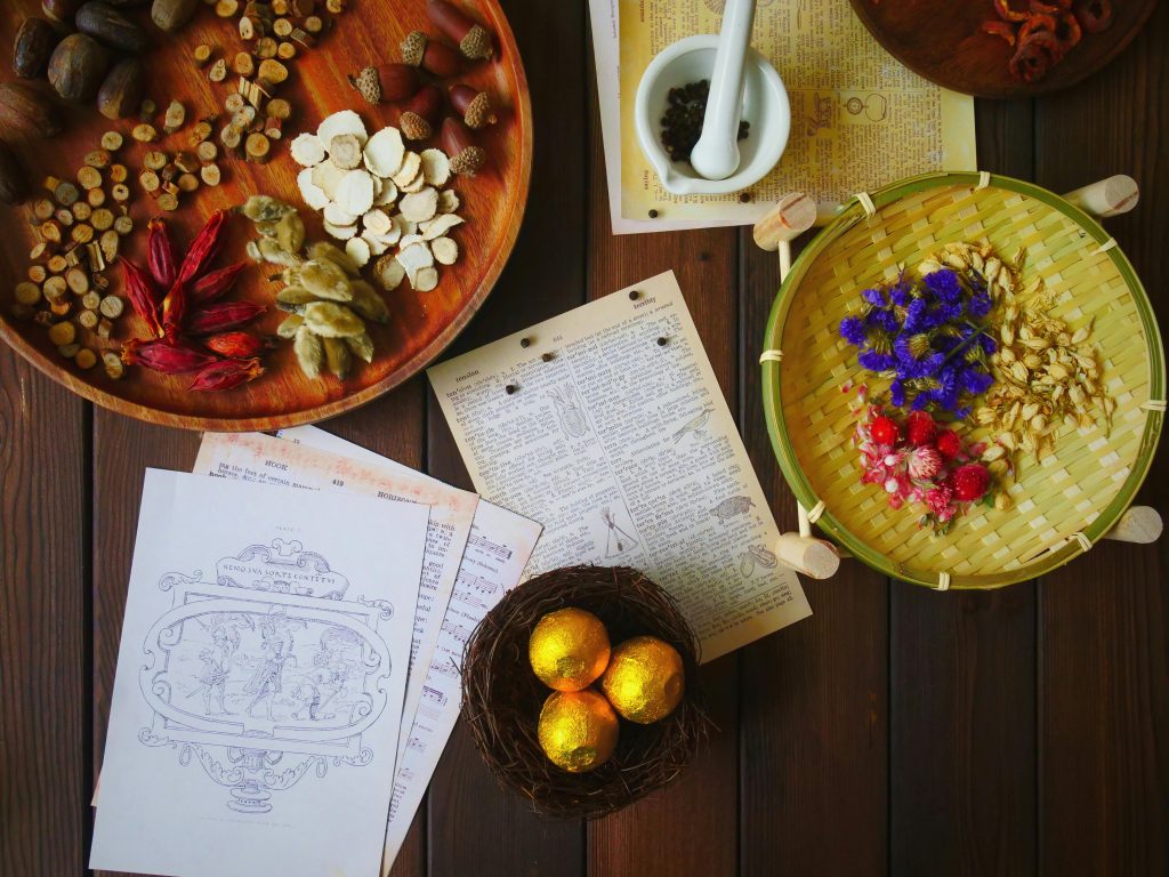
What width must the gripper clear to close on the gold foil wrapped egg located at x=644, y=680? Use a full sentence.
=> The width of the gold foil wrapped egg located at x=644, y=680 is 1.5 in.
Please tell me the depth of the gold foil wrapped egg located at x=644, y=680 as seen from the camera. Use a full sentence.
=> In this image, the depth of the gold foil wrapped egg located at x=644, y=680 is roughly 17.3 in.
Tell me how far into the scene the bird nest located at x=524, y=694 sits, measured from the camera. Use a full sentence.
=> From where the picture was taken, the bird nest located at x=524, y=694 is about 18.6 in away.
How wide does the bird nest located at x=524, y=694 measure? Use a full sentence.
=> The physical width of the bird nest located at x=524, y=694 comes out to 4.5 in.
